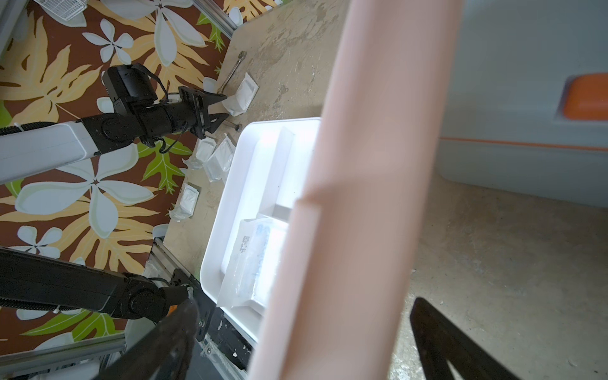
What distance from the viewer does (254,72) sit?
586 millimetres

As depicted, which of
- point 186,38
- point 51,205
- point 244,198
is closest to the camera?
point 244,198

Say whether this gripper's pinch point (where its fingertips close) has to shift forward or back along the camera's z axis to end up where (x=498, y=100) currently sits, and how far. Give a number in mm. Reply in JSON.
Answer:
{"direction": "forward", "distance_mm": 21}

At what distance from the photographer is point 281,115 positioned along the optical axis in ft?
1.55

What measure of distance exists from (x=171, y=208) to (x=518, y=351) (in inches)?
33.21

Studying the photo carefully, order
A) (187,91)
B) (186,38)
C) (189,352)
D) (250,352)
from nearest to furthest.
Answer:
(189,352), (250,352), (187,91), (186,38)

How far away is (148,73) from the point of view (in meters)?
0.41

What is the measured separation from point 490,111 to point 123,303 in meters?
0.55

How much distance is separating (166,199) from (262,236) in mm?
615

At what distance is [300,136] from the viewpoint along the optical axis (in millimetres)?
261

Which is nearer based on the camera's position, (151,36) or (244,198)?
(244,198)

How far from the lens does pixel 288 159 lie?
27.0 cm

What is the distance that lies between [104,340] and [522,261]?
1007mm

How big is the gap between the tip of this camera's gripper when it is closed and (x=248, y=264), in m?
0.17

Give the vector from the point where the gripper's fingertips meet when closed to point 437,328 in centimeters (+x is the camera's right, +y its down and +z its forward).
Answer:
(4.8, -0.4, -1.8)

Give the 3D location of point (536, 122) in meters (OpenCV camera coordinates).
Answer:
(0.121, -0.032, 0.110)

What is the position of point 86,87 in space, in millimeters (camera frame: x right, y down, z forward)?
(-544, -239, 537)

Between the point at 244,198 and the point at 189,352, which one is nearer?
the point at 189,352

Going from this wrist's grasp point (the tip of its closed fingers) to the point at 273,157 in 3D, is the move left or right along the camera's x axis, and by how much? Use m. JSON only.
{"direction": "left", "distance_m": 0.037}

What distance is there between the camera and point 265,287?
0.25 m

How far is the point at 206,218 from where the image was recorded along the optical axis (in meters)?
0.55

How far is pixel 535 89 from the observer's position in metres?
0.11

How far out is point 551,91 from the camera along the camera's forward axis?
0.10 m

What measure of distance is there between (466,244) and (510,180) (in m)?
0.07

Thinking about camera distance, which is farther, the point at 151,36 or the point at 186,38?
the point at 186,38

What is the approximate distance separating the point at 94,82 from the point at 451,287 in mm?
840

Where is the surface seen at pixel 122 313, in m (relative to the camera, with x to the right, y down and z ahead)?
(-0.321, 0.206, 0.381)
